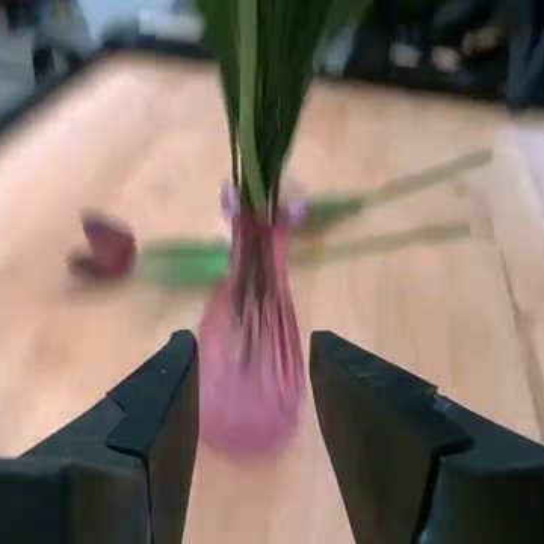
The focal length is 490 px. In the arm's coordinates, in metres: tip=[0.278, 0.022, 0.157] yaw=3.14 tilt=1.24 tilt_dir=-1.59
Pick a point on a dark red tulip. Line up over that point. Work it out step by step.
Dark red tulip: at (105, 241)
Spot straight below the gripper: below the picture
Offset right in the picture: about -0.081 m
Offset up in the picture: about 0.221 m
Picture right, in the arm's axes = (cos(yaw), sin(yaw)) = (cos(3.14), sin(3.14)) = (-1.000, 0.002)
Picture up, in the arm's axes = (-sin(yaw), cos(yaw)) = (-0.002, -1.000)
Move = offset right * picture right + offset up * picture up = -0.081 * (-1.000, 0.002) + 0.221 * (-0.002, -1.000) = (0.081, -0.221) m
New position = tip + move = (0.278, 0.022) + (0.081, -0.221) = (0.359, -0.199) m
Length of the move = sqrt(0.081^2 + (-0.221)^2) = 0.235 m
Lined up already (within 0.02 m)? 0.235 >= 0.02, so no
